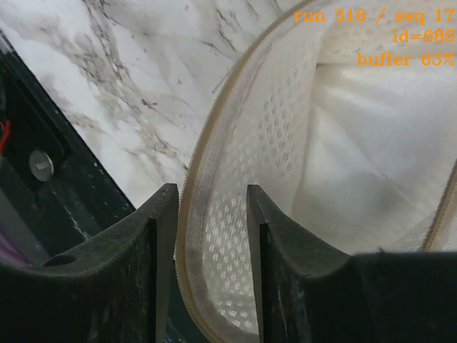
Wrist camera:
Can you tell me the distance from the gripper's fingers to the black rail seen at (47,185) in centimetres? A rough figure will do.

25 cm.

